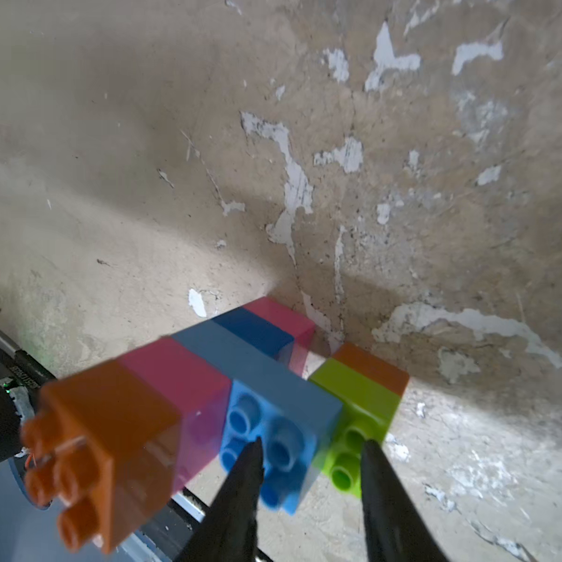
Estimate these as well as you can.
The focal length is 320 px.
[INFO] fingertip offset to the blue brick at (250,326): Left: 2.6 cm / up: 1.2 cm / forward: 4.8 cm
